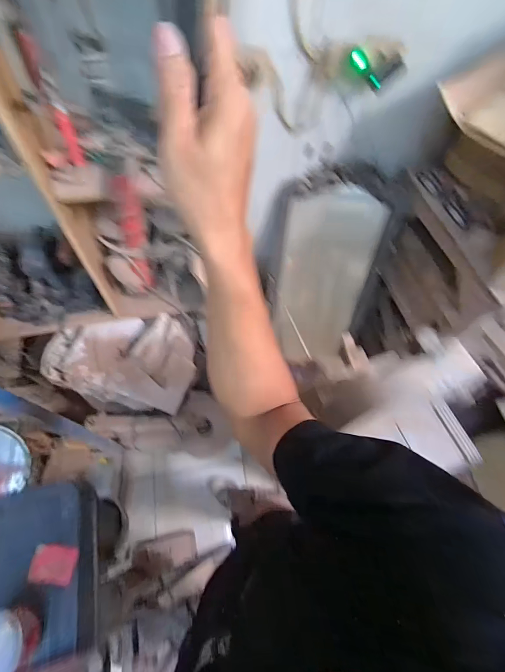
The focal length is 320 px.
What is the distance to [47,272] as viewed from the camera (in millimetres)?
973

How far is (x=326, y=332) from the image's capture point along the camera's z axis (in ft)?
6.932

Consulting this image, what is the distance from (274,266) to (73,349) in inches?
32.20

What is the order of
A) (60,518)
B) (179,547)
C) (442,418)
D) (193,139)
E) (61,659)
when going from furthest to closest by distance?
(179,547), (442,418), (60,518), (61,659), (193,139)

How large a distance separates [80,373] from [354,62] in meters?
1.185

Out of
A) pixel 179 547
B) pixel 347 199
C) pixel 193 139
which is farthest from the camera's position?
pixel 347 199

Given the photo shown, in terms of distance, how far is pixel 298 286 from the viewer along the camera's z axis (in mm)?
2097

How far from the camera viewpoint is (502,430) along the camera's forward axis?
48.42 inches

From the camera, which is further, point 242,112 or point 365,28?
point 365,28

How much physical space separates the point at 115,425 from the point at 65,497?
835 millimetres

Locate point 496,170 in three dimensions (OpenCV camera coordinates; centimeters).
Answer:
(65.5, -44.5, 85.1)

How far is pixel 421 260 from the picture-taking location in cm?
114.0

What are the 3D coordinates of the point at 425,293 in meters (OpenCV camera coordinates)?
(0.637, -0.156, 1.169)

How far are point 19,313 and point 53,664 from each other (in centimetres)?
92.7

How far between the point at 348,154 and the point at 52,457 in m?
1.276

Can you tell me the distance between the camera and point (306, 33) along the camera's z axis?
75.8 cm

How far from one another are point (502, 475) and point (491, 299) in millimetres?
801

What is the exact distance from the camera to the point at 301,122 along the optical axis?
93.0 centimetres

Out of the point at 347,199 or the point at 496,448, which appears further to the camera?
the point at 347,199

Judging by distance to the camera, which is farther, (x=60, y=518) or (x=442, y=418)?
(x=442, y=418)

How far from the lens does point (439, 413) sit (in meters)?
0.793

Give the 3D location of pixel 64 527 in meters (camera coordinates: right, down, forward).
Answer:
(-0.308, 0.314, 0.518)

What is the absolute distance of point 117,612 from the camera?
2.272 feet
